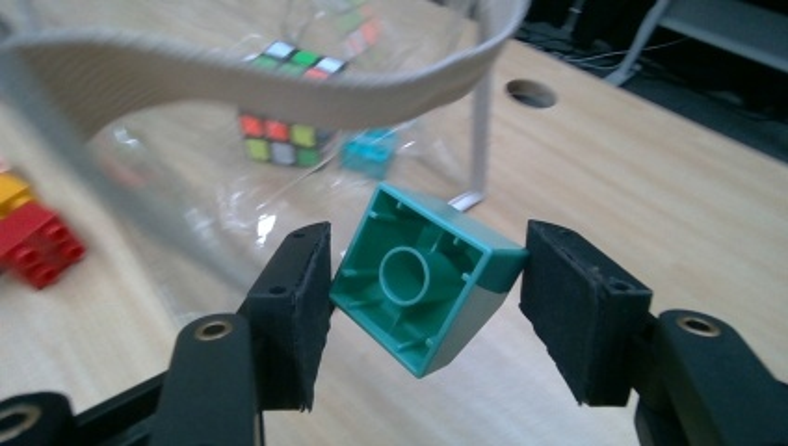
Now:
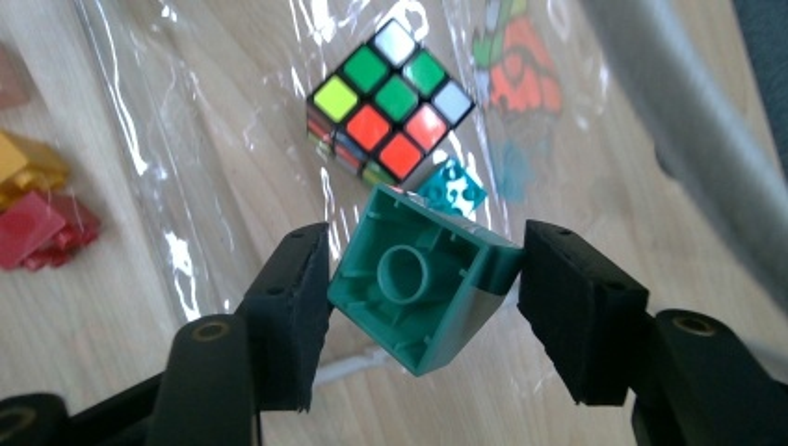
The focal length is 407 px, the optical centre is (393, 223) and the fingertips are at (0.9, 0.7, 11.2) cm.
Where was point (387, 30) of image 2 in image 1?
[273, 47]
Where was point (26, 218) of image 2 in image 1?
[20, 217]
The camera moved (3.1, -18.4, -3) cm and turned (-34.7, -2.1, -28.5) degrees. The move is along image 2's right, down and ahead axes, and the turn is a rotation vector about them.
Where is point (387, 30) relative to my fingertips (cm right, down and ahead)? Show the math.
Match in image 1: (273, 47)
Lens distortion: small
Corrected for the turn = (273, 47) rotated by (34.7, 2.1, 28.5) degrees = (470, -497)
Parallax in y = -497 − 30 = -527 px
Pixels from centre = -497 − 223 = -720 px
Depth = (focal length × move down − pixels from centre × move ahead) / parallax = (407 × (-18.4) − (-720) × (-3)) / (-527) = (-7488.8 − 2160) / (-527) = -9648.8 / (-527) = 18.3 cm
Right of the camera = (x − centre x) × depth / focal length = (387 − 393) × 18.3 / 407 = -0.3 cm
Down from the camera = (y − centre y) × depth / focal length = (30 − 223) × 18.3 / 407 = -8.7 cm
From the fingertips = (right, down, depth) − fingertips = (-0.3, -8.7, 18.3) − (0.9, 0.7, 11.2) = (-1.2, -9.4, 7.1) cm
Between the fingers? no
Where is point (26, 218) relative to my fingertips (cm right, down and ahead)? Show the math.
Match in image 1: (20, 217)
Lens distortion: small
Corrected for the turn = (20, 217) rotated by (34.7, 2.1, 28.5) degrees = (37, -327)
Parallax in y = -327 − 218 = -545 px
Pixels from centre = -327 − 223 = -550 px
Depth = (focal length × move down − pixels from centre × move ahead) / parallax = (407 × (-18.4) − (-550) × (-3)) / (-545) = (-7488.8 − 1650) / (-545) = -9138.8 / (-545) = 16.8 cm
Right of the camera ≈ -15.3 cm
Down from the camera ≈ -0.2 cm
From the fingertips = (right, down, depth) − fingertips = (-15.3, -0.2, 16.8) − (0.9, 0.7, 11.2) = (-16.2, -0.9, 5.6) cm
Between the fingers? no
